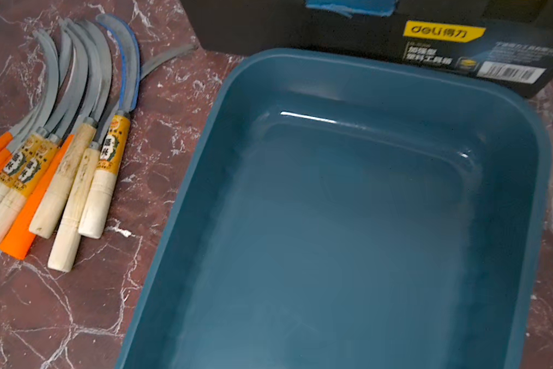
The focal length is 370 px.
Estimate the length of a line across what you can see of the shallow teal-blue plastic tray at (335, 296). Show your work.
Physical size ≈ 25.5 cm
Edge pixels: (148, 276), (522, 345)
Size in the image = sqrt((522 - 148)^2 + (345 - 276)^2) = 380 px
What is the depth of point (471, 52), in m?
0.296
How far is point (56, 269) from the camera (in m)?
0.382
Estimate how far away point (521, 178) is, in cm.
26.5
